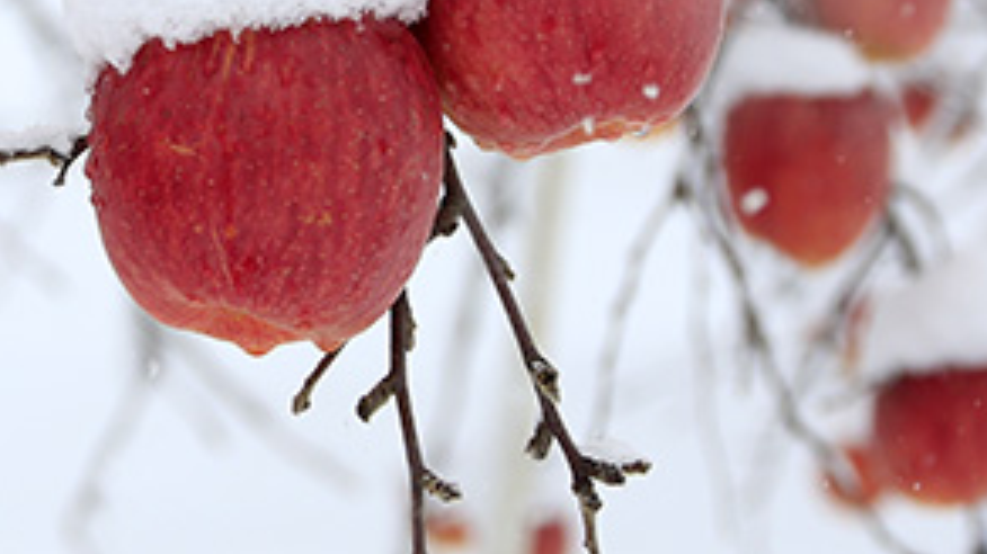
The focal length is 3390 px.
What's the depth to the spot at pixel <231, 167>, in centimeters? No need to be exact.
80

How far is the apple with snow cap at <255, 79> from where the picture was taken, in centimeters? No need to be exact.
80

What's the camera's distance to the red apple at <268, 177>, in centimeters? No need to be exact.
80

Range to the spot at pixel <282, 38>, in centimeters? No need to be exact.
80

